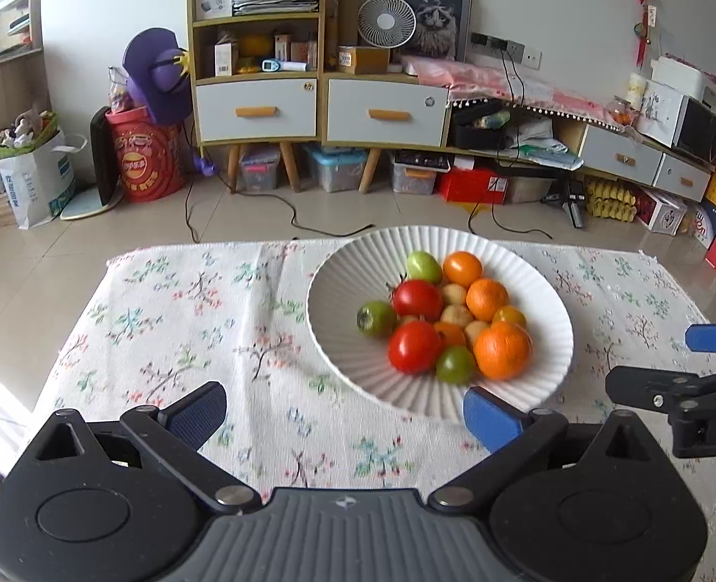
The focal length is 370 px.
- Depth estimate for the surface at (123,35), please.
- The surface at (123,35) sits about 909 millimetres away.
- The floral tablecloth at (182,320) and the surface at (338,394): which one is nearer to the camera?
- The nearer one is the surface at (338,394).
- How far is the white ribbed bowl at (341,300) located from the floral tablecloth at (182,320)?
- Somewhere around 146 millimetres.
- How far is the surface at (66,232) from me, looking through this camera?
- About 1010 millimetres from the camera.
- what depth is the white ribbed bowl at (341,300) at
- 296 millimetres.
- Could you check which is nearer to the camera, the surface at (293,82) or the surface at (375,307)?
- Closer: the surface at (375,307)
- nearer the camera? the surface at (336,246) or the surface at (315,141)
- That's the surface at (336,246).
